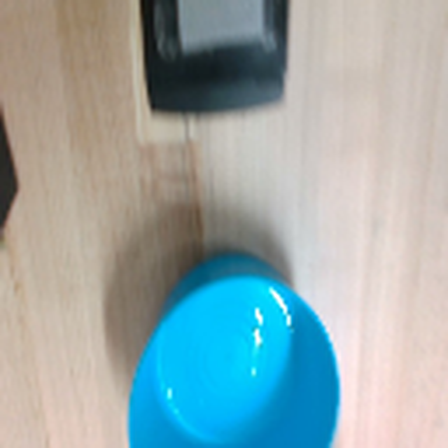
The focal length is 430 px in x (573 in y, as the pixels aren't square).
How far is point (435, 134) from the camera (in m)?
0.249
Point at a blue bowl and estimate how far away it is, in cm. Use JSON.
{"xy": [236, 358], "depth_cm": 27.1}
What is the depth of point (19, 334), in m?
0.252
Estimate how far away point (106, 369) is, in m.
0.264
